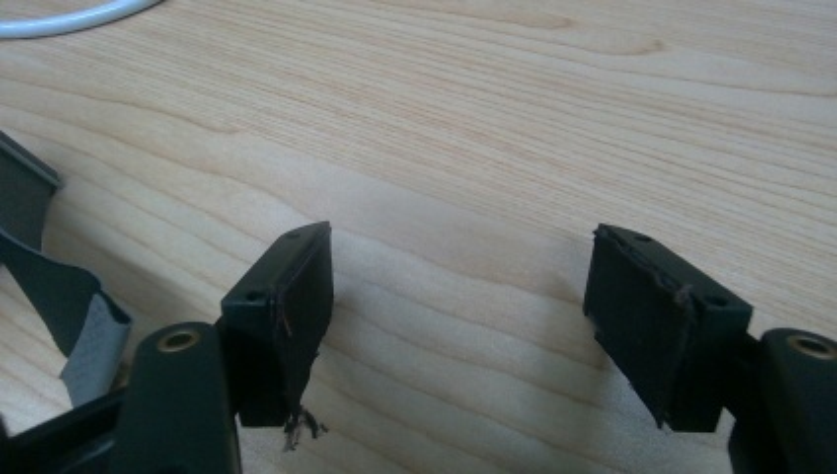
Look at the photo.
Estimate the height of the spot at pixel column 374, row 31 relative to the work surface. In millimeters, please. 0 mm
